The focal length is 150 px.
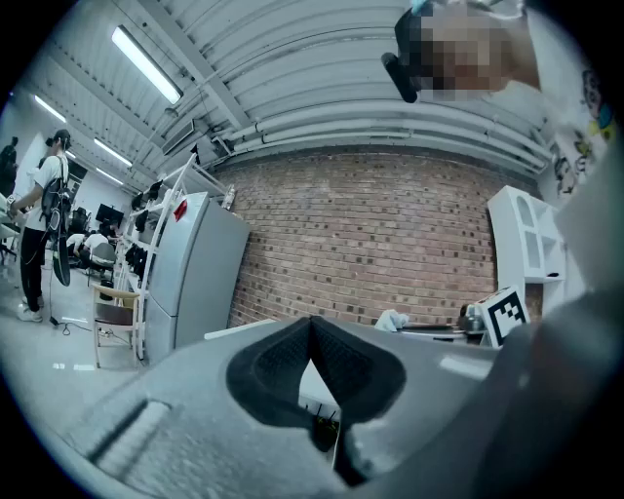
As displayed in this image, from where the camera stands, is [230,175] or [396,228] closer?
[396,228]

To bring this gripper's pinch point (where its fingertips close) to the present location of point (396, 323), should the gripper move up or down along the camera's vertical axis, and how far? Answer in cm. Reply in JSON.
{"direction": "down", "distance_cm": 6.1}

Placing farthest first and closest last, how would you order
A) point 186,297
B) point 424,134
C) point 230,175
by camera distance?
point 230,175 → point 424,134 → point 186,297

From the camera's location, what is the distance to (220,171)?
2037 millimetres

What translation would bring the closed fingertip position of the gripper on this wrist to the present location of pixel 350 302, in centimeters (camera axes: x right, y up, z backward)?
(26.5, -33.9, -87.8)

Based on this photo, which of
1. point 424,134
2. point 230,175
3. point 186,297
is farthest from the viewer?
point 230,175

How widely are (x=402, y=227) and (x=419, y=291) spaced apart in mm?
489

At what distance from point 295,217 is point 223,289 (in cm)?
88.9

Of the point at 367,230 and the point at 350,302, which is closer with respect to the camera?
the point at 350,302

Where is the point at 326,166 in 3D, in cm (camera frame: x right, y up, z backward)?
(14.6, 83.2, -139.4)

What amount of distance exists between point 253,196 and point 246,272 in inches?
34.14

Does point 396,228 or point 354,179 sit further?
point 354,179

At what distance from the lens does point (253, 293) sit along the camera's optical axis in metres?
1.228

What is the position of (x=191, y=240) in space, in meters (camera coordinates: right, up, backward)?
(-0.780, 0.046, -0.802)

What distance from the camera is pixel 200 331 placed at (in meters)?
0.884

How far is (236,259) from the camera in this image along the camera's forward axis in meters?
1.221

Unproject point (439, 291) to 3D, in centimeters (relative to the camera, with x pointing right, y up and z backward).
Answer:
(89.1, -31.3, -81.9)

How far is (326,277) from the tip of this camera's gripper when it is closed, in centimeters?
99.8

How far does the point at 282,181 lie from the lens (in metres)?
1.505

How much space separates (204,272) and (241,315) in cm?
54.3

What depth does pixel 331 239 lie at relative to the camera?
1157mm

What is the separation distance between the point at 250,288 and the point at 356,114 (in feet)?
6.323

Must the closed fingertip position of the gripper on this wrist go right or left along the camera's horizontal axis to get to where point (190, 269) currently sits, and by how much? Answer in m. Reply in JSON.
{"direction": "left", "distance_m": 0.818}

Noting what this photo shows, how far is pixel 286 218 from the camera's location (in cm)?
134.3

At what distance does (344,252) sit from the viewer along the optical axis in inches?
43.21

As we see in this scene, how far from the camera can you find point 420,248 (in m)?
0.939

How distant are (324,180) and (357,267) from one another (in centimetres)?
87.3
